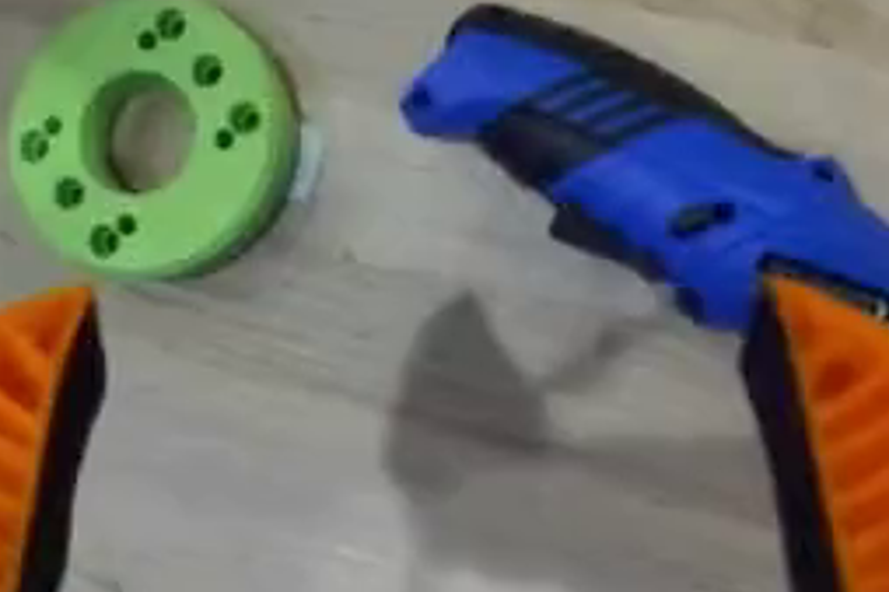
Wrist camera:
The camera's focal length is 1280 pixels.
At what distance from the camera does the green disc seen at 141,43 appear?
39.7 centimetres
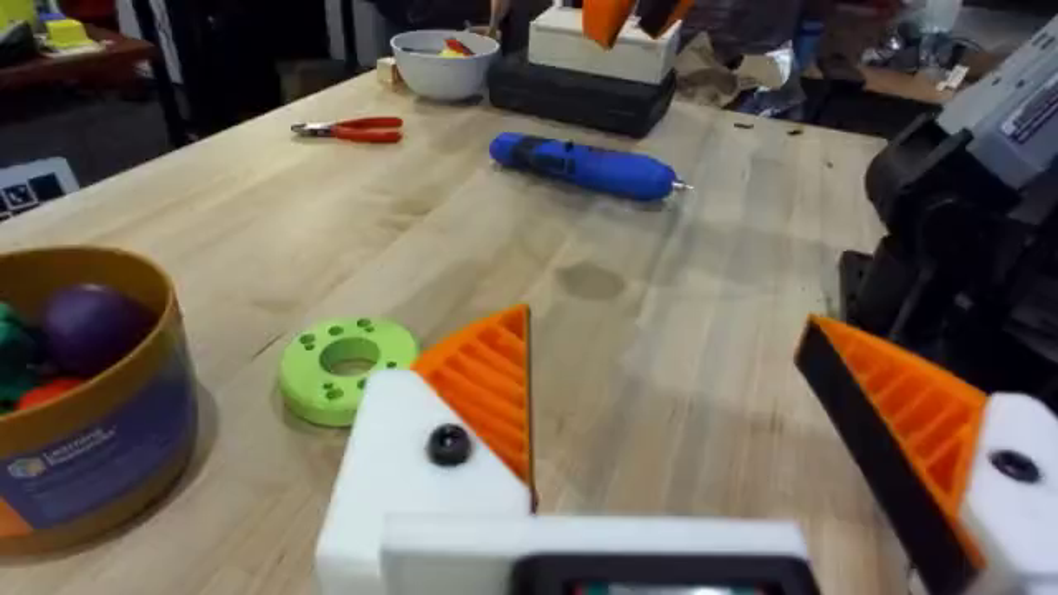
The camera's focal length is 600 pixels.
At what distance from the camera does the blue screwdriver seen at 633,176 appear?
61.4 centimetres
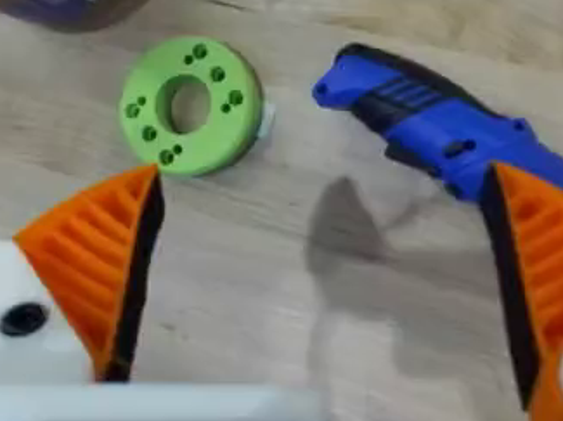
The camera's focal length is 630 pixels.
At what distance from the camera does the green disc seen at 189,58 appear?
40.0 centimetres
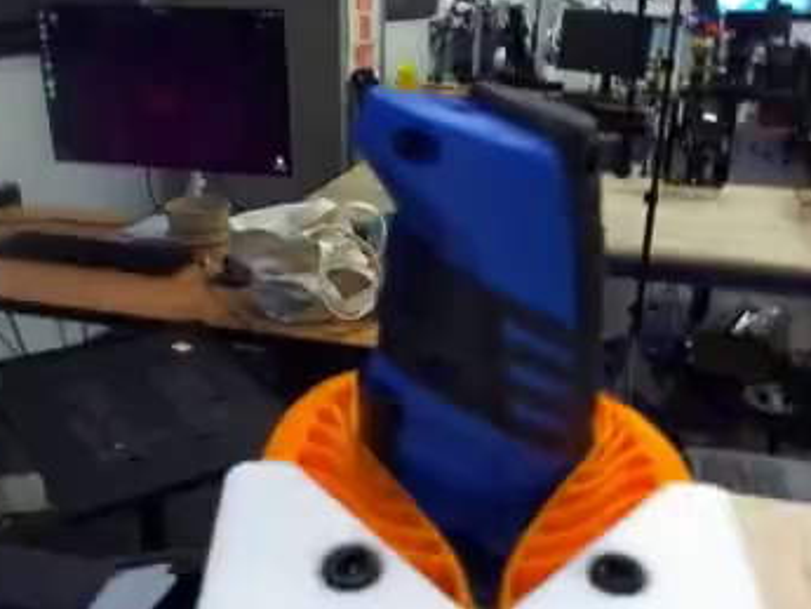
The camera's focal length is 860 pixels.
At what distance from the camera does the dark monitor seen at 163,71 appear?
175.7 centimetres
